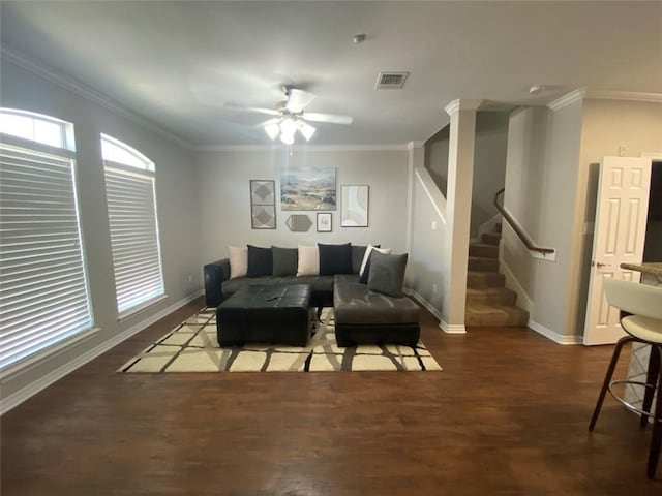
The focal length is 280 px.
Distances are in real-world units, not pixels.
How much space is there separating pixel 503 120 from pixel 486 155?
77 centimetres

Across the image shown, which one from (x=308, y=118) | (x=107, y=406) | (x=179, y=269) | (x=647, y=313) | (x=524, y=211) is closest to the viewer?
(x=647, y=313)

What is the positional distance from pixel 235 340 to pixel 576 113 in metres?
4.31

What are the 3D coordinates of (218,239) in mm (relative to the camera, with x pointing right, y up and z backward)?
(-2087, 164, -5191)

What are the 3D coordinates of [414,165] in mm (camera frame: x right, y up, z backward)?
(1447, 1429, -4852)

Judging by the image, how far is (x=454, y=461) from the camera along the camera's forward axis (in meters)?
1.59

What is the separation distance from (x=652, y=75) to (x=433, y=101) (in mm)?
1851

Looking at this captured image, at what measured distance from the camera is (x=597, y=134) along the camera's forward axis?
2.93m

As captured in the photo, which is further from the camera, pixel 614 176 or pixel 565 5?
pixel 614 176

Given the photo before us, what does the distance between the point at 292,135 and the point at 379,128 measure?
5.33 feet

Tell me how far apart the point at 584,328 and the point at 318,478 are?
125 inches

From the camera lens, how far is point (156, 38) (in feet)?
6.40

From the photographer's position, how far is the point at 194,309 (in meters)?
4.18

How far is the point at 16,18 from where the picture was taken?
1.75 metres

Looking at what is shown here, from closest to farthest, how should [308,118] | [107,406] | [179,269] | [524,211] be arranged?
[107,406] < [308,118] < [524,211] < [179,269]

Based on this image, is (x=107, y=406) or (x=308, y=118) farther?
(x=308, y=118)

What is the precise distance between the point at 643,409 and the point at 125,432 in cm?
338

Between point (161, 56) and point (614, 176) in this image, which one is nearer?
point (161, 56)

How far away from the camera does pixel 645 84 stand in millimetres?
2672

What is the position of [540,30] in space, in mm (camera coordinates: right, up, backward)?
(1411, 1467, -1880)

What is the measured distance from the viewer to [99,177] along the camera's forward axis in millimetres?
2879

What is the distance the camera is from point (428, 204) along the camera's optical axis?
4.25m

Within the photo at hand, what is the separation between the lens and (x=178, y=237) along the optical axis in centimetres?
444
